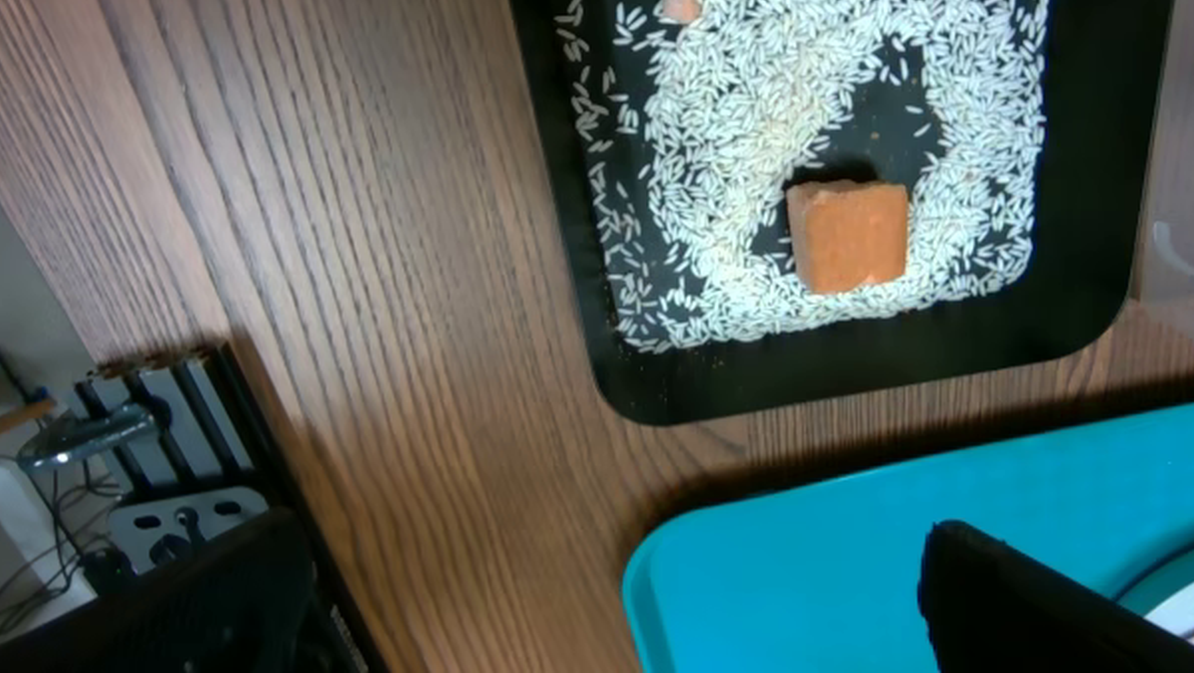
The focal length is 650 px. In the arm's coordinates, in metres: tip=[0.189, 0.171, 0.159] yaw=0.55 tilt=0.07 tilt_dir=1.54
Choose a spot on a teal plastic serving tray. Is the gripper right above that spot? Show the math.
Teal plastic serving tray: at (771, 580)
Going straight down, the gripper lands at: (598, 238)
Error right in the picture ≈ 0.086 m
Error up in the picture ≈ -0.177 m
Picture right, in the arm's axes = (cos(yaw), sin(yaw)) = (cos(0.55), sin(0.55)) = (0.853, 0.523)
Picture up, in the arm's axes = (-sin(yaw), cos(yaw)) = (-0.523, 0.853)
Move = error right × picture right + error up × picture up = 0.086 × (0.853, 0.523) + (-0.177) × (-0.523, 0.853) = (0.166, -0.106) m
New position = tip + move = (0.189, 0.171) + (0.166, -0.106) = (0.355, 0.065) m
Length of the move = √(0.166² + (-0.106)²) = 0.197 m
Lined up (within 0.02 m)? 0.197 ≥ 0.02, so no
